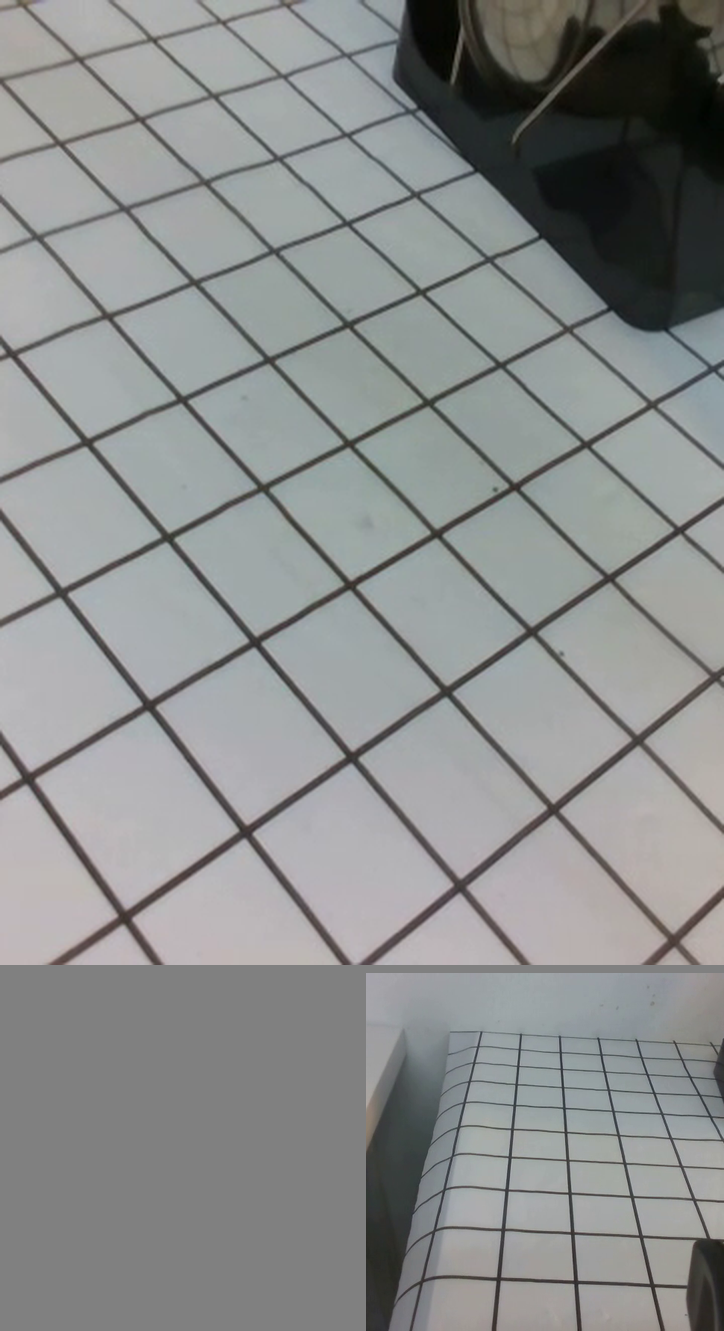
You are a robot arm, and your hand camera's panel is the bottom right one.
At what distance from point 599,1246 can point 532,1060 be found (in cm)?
31.5

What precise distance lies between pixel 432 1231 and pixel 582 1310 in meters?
0.144

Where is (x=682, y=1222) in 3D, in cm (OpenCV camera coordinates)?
(12.4, 6.4, 40.3)

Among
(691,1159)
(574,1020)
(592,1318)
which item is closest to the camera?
(592,1318)

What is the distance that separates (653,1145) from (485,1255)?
22.5 cm

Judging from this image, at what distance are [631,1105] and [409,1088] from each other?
0.358 meters

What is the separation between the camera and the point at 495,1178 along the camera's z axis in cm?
42.9

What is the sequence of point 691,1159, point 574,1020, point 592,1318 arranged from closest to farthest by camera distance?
point 592,1318
point 691,1159
point 574,1020

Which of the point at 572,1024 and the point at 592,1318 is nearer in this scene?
the point at 592,1318

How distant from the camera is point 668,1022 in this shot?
650mm

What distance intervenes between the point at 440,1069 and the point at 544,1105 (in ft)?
0.770

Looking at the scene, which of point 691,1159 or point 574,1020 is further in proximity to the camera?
point 574,1020

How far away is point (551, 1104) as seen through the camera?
532 millimetres

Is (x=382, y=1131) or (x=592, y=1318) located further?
(x=382, y=1131)

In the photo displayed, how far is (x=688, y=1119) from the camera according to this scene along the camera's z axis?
0.527 metres

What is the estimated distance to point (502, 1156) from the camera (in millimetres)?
455

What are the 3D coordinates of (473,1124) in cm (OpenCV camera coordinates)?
(-7.9, -3.0, 49.2)

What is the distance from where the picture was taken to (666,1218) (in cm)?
40.6

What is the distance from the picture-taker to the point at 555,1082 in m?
0.566

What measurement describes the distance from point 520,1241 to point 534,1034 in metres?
0.378

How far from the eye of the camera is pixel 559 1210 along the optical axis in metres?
0.403

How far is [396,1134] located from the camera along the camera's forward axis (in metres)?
0.752

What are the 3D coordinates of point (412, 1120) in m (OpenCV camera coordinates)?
(-0.218, -0.052, 0.739)
